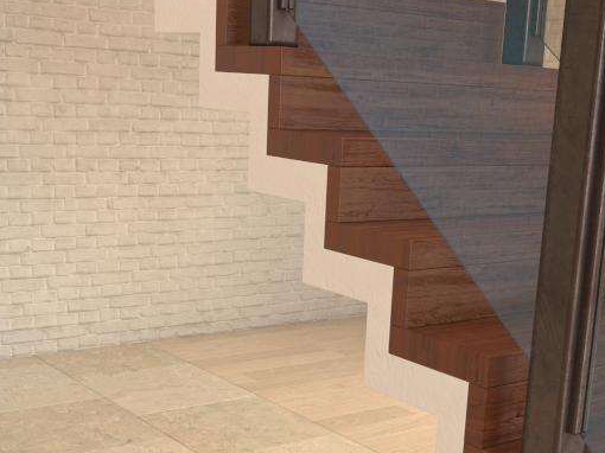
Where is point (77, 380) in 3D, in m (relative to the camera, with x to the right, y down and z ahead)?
(-1.19, 0.82, 5.51)

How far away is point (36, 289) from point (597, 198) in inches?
182

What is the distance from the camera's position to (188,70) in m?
6.31

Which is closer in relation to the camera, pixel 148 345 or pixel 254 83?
pixel 254 83

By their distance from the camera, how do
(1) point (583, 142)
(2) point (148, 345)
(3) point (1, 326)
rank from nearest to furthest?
(1) point (583, 142) → (3) point (1, 326) → (2) point (148, 345)

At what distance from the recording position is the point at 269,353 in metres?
6.20

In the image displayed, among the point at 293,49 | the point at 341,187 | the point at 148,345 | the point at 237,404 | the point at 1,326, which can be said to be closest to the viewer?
the point at 341,187

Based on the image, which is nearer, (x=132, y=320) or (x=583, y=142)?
(x=583, y=142)

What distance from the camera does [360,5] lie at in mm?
2327

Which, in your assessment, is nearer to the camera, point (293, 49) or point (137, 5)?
point (293, 49)

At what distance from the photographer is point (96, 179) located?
239 inches

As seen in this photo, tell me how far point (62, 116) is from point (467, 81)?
419cm

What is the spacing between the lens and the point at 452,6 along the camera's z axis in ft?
6.86

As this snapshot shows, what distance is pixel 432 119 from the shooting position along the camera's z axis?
2149mm

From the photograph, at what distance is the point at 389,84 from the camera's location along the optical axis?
2.25 metres

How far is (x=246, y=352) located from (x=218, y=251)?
28.8 inches

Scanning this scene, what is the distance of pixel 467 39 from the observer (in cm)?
206

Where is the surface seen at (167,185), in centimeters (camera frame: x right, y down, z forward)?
(-80, -23, 633)

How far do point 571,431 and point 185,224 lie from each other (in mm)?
4760

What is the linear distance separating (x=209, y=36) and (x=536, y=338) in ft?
4.27

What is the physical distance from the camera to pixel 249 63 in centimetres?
261

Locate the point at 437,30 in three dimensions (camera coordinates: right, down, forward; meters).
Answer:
(0.27, -0.39, 2.13)

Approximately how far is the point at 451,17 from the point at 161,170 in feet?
14.3
